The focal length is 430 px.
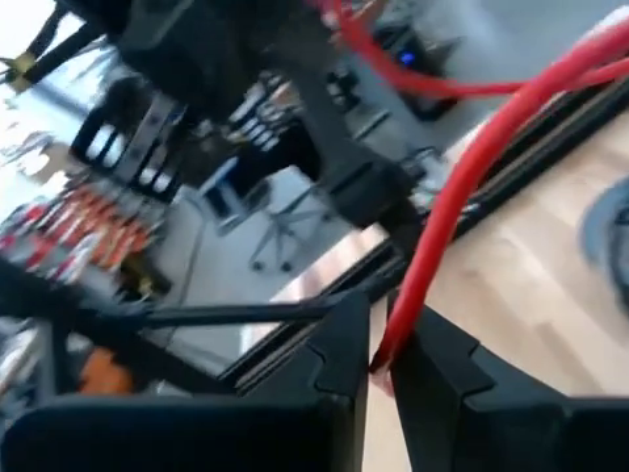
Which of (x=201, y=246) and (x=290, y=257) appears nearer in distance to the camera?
(x=290, y=257)

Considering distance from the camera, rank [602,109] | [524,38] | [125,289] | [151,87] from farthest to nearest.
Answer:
[125,289] > [524,38] > [602,109] > [151,87]

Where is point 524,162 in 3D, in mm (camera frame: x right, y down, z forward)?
(245, -86, 481)

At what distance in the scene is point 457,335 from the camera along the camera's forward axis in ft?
0.249

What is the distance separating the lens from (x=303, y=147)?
2238 millimetres

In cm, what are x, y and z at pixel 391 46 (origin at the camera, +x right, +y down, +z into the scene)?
(43.0, -104.6, 232.4)

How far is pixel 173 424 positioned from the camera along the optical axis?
0.035m

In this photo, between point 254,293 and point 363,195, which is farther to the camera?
point 254,293

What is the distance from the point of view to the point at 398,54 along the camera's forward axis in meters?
2.370

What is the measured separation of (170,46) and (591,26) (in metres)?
2.367

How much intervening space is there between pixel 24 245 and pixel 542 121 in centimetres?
447.5

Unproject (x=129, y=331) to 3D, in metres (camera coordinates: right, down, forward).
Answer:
(-0.229, 0.119, 0.543)

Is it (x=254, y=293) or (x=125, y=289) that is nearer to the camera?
(x=254, y=293)

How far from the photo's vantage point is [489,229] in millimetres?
480

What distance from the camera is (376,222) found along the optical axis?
1.643 feet

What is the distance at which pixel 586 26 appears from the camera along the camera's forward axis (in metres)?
1.936

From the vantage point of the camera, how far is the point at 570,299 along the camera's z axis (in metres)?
0.357

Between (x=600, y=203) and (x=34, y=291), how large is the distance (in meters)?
0.568

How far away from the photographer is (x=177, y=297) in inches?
137.15

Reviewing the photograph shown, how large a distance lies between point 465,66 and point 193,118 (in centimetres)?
273.2

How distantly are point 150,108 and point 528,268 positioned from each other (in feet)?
1.185

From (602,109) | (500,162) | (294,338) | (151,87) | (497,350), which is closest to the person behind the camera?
(151,87)

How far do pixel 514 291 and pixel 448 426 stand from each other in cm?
37.8
